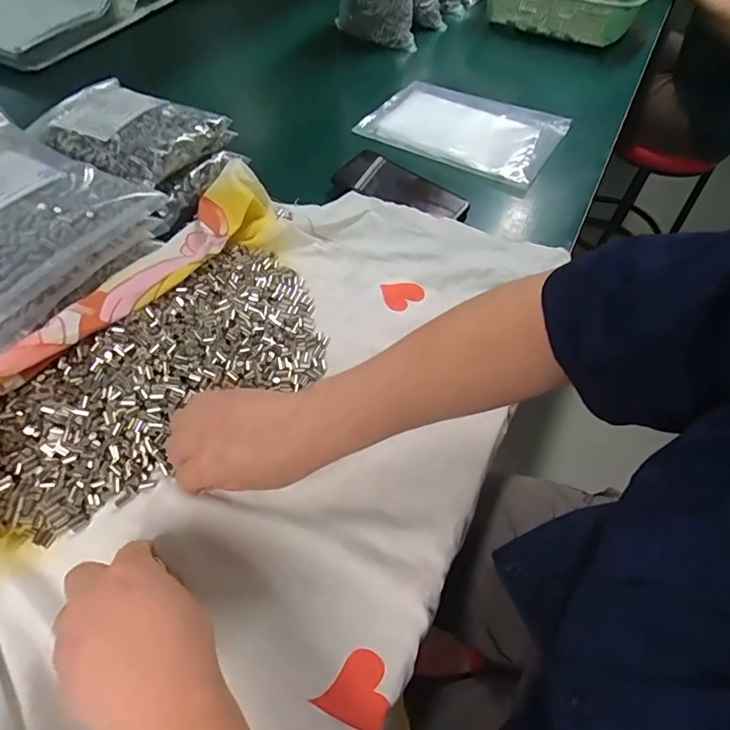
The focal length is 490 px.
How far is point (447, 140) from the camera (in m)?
0.700
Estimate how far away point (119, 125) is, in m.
0.510
